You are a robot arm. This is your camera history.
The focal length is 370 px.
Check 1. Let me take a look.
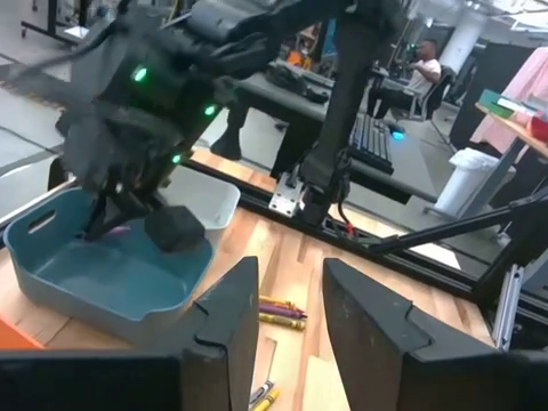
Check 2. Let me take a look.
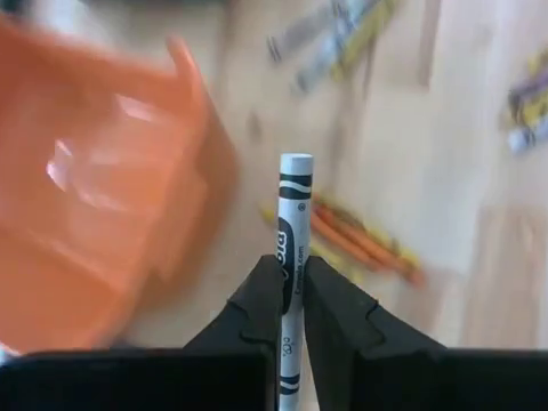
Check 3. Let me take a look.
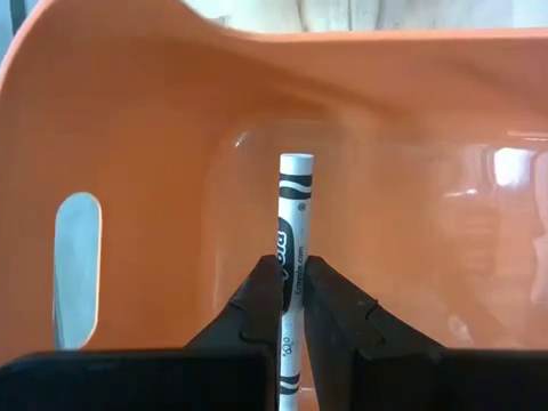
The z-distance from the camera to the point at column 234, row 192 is 0.2 meters.
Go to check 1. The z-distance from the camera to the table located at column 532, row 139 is 2.3 meters.
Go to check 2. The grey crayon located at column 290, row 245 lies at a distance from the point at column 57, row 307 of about 0.2 meters.
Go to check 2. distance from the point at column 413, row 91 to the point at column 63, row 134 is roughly 0.3 meters
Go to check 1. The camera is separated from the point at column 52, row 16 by 3.7 meters.
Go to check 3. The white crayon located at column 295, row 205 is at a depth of 0.1 meters.
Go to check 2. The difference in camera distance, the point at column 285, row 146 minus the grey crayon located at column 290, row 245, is 0.2 meters.
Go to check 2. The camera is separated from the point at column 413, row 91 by 0.3 meters.
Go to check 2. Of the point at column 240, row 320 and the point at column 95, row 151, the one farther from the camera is the point at column 95, row 151.
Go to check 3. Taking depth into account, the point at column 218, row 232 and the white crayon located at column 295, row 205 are 0.1 meters apart.
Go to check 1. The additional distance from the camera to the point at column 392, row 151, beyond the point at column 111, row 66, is 0.9 meters.
